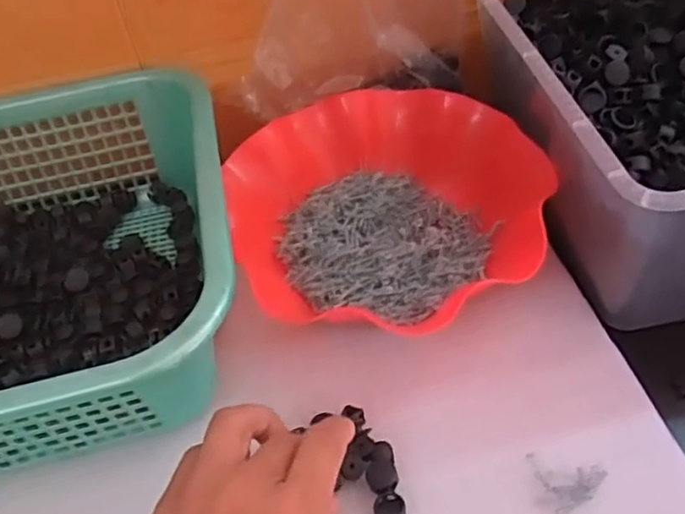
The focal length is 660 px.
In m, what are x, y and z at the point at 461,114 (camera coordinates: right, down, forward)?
(0.089, -0.107, 0.495)

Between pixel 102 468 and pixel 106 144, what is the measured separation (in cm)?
26.4

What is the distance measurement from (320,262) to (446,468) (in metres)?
0.16

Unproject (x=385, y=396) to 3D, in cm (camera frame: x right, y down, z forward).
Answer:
(2.6, 8.5, 40.6)

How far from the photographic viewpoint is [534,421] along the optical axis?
15.08 inches

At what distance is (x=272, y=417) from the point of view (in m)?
0.34

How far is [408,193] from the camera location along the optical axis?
0.51 m

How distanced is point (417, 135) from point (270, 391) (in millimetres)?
227

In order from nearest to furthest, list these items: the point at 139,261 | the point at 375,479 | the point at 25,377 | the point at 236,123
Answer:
1. the point at 375,479
2. the point at 25,377
3. the point at 139,261
4. the point at 236,123

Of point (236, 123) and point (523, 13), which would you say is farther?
point (236, 123)

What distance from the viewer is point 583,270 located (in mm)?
435

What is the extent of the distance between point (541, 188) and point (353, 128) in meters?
0.16

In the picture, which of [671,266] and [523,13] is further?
[523,13]

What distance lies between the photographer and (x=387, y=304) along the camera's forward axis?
1.383 feet

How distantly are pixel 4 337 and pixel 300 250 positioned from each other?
20.2 cm

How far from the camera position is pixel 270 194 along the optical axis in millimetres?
500

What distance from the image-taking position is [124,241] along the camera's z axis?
509mm

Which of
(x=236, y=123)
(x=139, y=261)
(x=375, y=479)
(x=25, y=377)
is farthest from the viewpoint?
(x=236, y=123)

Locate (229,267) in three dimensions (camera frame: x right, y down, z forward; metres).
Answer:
(-0.060, 0.006, 0.358)

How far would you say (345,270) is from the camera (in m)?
0.45

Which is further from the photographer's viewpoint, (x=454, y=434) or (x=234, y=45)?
(x=234, y=45)

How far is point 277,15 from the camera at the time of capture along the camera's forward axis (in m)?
0.49

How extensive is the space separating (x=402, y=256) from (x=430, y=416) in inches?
4.39
